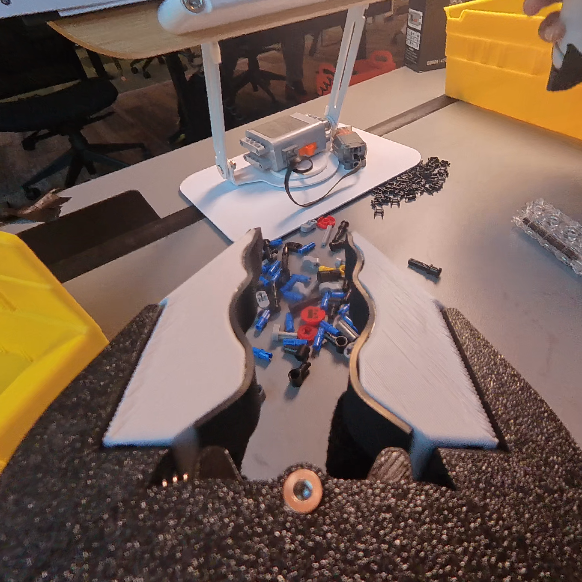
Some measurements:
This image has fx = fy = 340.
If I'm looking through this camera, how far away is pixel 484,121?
398 mm.
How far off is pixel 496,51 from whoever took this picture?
363 mm.
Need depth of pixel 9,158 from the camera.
2330 mm.
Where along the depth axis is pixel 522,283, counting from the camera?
224 mm.
